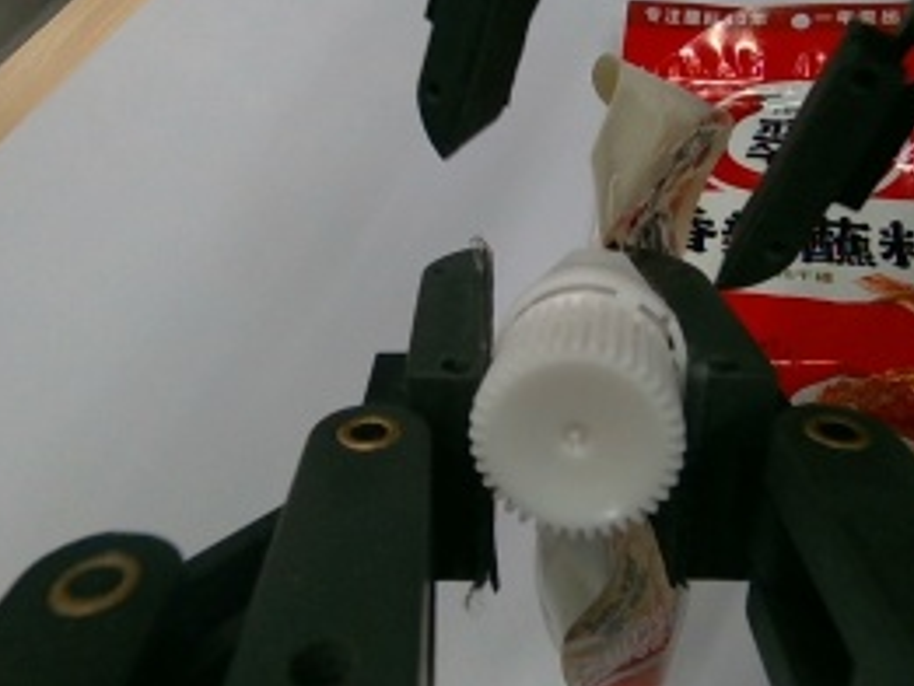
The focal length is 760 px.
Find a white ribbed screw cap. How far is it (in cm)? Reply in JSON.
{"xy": [576, 414], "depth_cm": 7.5}
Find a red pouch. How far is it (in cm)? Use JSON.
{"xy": [894, 327], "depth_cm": 25.0}
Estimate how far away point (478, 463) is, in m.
0.076
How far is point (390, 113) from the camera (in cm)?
37.4
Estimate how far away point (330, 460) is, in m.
0.069
